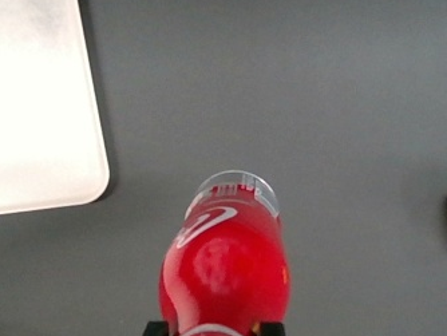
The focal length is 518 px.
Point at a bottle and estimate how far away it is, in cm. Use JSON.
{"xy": [222, 261], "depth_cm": 17.6}
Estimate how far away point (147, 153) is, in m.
0.541
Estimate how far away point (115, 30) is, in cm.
50.7
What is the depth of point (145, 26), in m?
0.507
